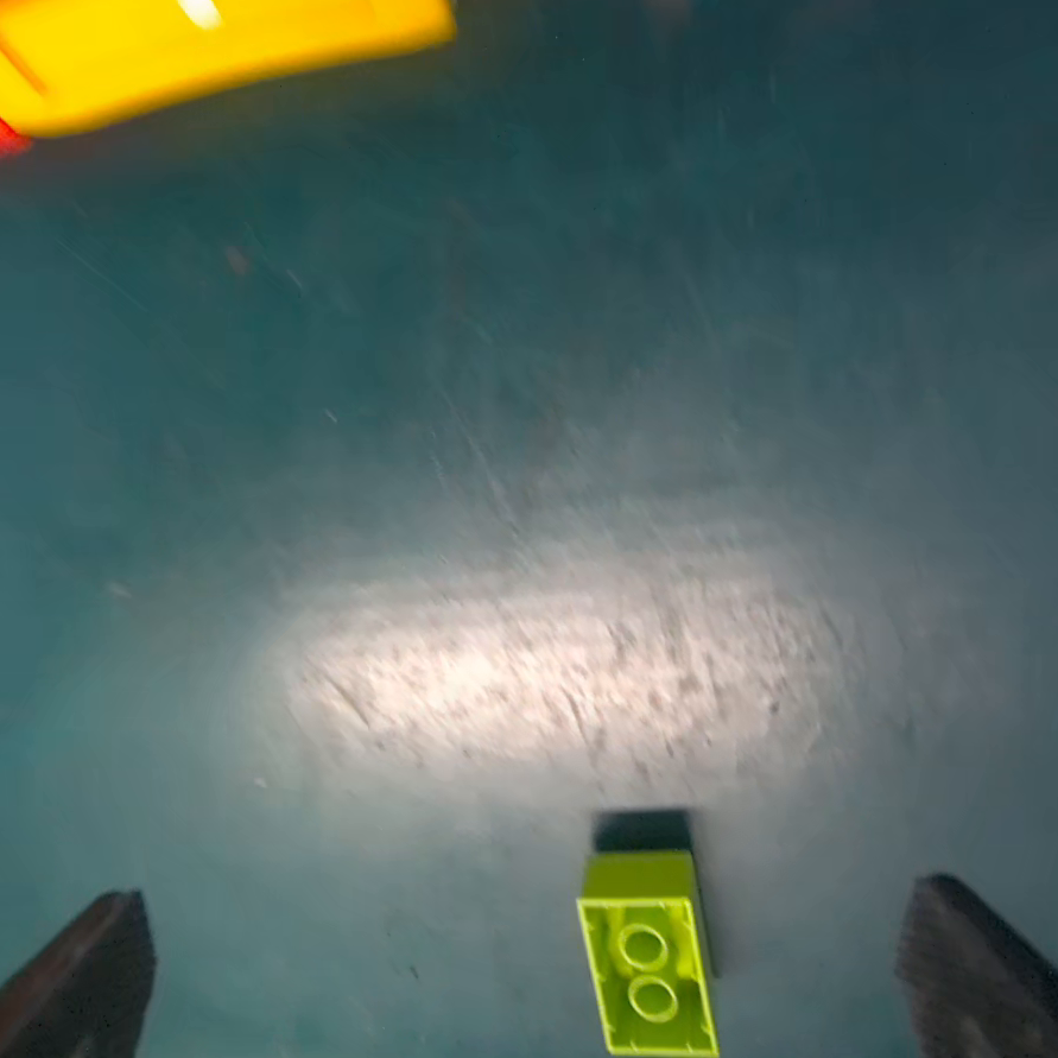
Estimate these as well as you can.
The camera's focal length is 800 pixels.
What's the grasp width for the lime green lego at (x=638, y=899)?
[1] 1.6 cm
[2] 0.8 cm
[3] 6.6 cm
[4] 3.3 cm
[4] 3.3 cm
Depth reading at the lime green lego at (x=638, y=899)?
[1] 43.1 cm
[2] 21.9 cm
[2] 21.9 cm
